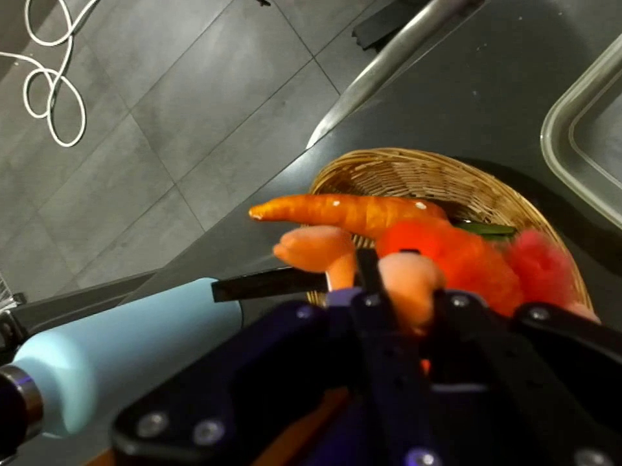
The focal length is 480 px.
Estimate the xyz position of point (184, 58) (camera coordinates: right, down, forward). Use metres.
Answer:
(-0.396, -0.549, 1.488)

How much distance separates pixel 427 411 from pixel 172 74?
1.601m

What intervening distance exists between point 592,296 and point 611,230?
0.166 feet

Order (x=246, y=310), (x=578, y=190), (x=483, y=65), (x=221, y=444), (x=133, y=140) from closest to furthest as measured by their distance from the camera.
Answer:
(x=221, y=444), (x=578, y=190), (x=483, y=65), (x=246, y=310), (x=133, y=140)

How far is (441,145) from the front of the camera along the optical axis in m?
0.384

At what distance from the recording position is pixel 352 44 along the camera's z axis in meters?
1.283

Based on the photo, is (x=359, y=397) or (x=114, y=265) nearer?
(x=359, y=397)

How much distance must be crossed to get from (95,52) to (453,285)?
1.780m

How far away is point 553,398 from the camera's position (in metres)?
0.085

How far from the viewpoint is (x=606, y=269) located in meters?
0.345

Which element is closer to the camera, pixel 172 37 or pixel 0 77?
pixel 172 37

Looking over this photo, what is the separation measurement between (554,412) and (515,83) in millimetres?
330

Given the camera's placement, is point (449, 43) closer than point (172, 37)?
Yes

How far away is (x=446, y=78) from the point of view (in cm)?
37.7

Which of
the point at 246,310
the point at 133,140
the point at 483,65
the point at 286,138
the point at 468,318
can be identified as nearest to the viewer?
the point at 468,318

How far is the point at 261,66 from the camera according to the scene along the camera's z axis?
4.567 feet

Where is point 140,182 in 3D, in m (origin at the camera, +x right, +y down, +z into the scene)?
(-0.583, -0.174, 1.614)

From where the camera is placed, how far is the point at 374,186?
14.14 inches

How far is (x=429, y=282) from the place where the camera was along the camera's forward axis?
0.143m

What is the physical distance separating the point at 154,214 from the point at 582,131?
146.1 cm

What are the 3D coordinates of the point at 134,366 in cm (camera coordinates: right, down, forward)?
(-12.6, 9.5, 33.9)

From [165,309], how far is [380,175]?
0.696ft

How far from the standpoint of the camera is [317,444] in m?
0.084
